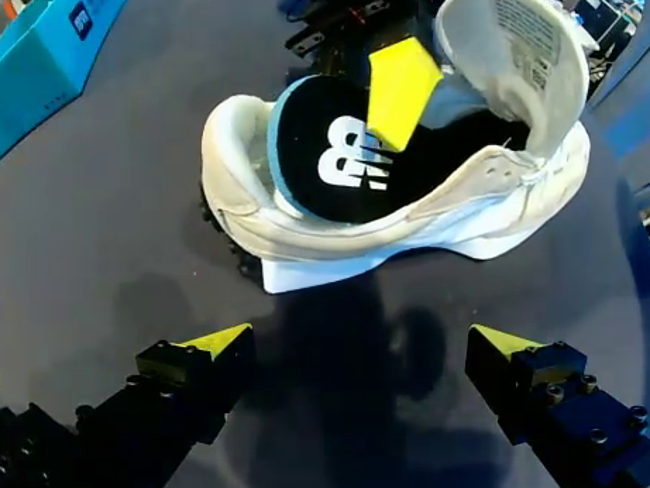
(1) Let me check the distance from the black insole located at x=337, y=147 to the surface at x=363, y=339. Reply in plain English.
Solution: 0.128 meters or so.
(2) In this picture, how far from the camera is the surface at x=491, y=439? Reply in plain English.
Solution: Estimated at 0.164 meters.
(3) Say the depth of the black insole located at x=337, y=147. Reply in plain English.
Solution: I'd say 0.118 meters.
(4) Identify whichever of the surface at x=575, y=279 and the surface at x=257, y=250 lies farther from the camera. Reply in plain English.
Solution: The surface at x=575, y=279 is more distant.
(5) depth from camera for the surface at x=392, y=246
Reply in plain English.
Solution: 0.134 meters.
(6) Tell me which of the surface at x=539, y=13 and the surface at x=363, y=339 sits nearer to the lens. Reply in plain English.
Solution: I'd say the surface at x=539, y=13.
